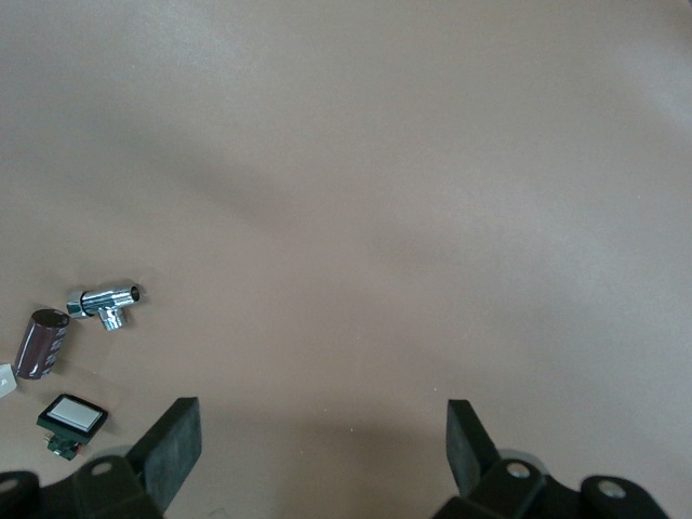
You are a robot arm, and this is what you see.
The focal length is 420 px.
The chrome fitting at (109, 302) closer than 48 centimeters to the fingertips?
yes

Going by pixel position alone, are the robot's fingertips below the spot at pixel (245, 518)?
no

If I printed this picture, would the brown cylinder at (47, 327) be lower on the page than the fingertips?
no

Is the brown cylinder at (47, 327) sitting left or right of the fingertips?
left

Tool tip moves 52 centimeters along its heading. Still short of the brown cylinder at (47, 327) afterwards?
no

